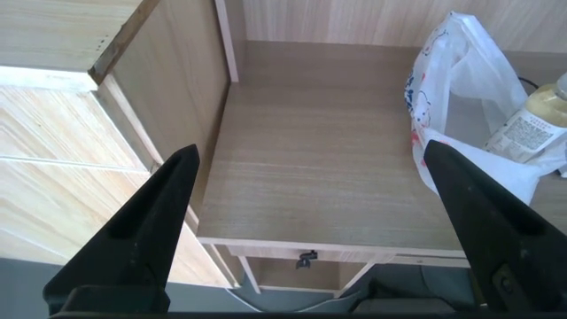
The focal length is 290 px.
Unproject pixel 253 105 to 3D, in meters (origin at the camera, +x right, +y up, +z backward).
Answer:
(-0.051, 0.110, -0.554)

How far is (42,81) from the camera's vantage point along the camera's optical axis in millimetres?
236

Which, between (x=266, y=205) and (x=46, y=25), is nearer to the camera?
(x=46, y=25)

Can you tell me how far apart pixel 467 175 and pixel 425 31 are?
2.113 ft

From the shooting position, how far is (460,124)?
53.0 centimetres

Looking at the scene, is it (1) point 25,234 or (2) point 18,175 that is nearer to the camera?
(2) point 18,175

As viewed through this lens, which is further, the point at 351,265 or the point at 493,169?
the point at 351,265

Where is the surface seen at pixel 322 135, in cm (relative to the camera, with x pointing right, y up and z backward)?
(7.1, 5.2, -51.8)

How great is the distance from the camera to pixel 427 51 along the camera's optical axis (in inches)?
19.20

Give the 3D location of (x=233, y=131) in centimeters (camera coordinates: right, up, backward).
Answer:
(-8.3, 5.8, -51.9)

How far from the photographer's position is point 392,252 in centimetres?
41.8

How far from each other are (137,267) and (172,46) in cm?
33.2

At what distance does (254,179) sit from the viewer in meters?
0.467

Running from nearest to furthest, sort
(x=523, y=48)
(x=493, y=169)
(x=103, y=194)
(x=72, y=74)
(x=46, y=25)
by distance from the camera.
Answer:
(x=72, y=74) → (x=46, y=25) → (x=493, y=169) → (x=103, y=194) → (x=523, y=48)

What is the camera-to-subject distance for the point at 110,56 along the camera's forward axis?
0.812 feet

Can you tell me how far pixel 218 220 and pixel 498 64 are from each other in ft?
1.760

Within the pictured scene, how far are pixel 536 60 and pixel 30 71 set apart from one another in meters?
0.870

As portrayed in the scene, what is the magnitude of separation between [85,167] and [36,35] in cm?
15.6

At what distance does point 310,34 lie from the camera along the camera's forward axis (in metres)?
0.644

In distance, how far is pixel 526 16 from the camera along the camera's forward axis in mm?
582

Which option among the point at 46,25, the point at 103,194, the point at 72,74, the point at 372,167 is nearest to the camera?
the point at 72,74

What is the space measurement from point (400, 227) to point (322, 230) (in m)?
0.112

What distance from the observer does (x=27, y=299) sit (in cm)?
103.5
